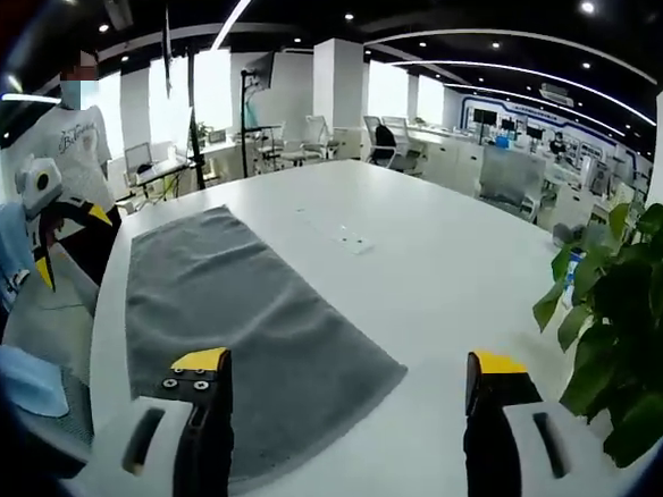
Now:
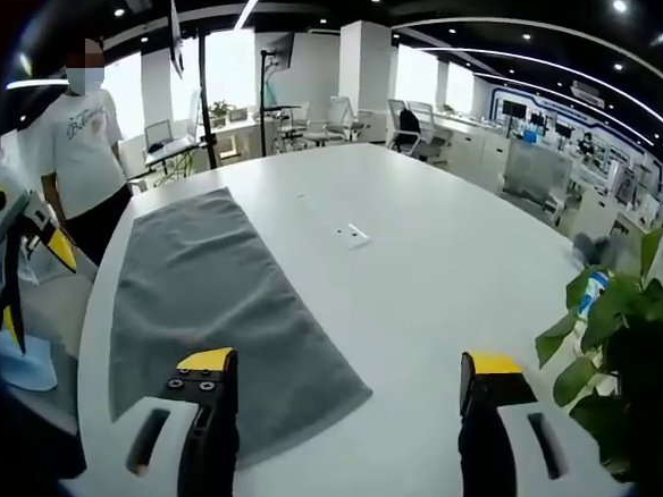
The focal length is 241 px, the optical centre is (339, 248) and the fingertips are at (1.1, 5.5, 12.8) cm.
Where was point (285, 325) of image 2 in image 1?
[315, 322]
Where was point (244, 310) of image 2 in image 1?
[273, 313]
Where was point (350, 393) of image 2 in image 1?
[389, 372]
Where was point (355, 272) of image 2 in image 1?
[367, 273]
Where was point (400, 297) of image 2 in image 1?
[411, 290]
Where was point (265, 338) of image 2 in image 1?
[298, 336]
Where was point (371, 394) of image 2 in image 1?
[407, 370]
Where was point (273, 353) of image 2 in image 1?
[309, 348]
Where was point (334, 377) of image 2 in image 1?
[372, 361]
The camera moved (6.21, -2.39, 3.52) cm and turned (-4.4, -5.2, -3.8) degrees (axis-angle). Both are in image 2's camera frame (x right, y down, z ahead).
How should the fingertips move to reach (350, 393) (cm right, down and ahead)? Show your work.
Match in image 1: (389, 372)
Lens distortion: too large to triangulate
Depth by eye: about 22.9 cm
Right of the camera: about 1.1 cm
Down from the camera: about 16.0 cm
Offset = (right, down, depth) - fingertips = (1.1, 16.0, 22.9) - (1.1, 5.5, 12.8) = (0.0, 10.5, 10.1) cm
Is that point where the fingertips would close? no
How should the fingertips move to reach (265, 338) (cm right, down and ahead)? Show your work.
Match in image 1: (298, 336)
Lens distortion: too large to triangulate
Depth by eye: about 28.4 cm
Right of the camera: about -9.6 cm
Down from the camera: about 11.7 cm
Offset = (right, down, depth) - fingertips = (-9.6, 11.7, 28.4) - (1.1, 5.5, 12.8) = (-10.7, 6.2, 15.6) cm
Is that point where the fingertips would close? no
